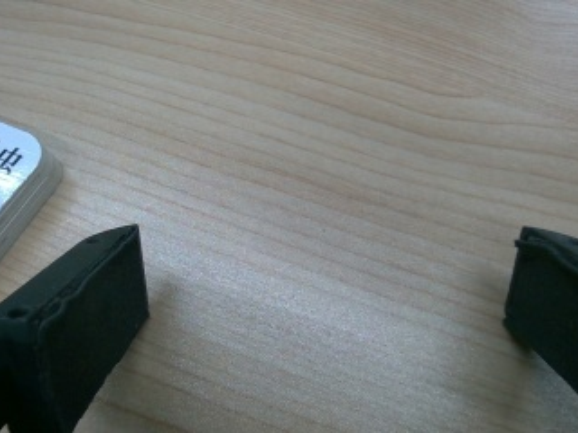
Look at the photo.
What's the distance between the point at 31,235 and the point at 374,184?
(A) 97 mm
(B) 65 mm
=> (A)
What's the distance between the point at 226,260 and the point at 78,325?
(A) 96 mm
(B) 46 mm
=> (B)
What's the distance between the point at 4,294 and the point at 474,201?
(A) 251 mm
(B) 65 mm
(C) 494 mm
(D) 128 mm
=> (D)
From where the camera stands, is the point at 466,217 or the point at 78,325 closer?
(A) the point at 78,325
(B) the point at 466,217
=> (A)
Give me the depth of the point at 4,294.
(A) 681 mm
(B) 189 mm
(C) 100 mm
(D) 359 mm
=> (C)
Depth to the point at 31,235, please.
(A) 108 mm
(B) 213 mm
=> (A)
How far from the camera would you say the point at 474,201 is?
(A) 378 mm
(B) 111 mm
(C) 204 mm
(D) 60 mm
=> (B)
